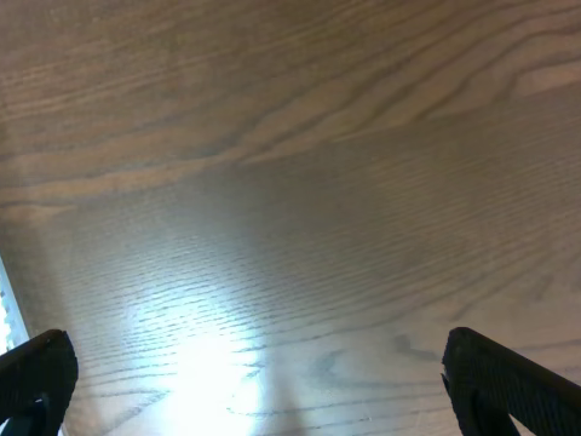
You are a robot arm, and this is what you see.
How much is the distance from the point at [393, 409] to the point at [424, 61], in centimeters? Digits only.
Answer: 30.7
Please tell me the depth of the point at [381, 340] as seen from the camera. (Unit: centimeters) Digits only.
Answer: 36.0
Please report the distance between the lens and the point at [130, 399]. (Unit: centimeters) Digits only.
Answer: 34.4
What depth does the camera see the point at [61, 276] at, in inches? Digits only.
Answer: 12.4
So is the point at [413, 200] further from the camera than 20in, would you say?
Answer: No
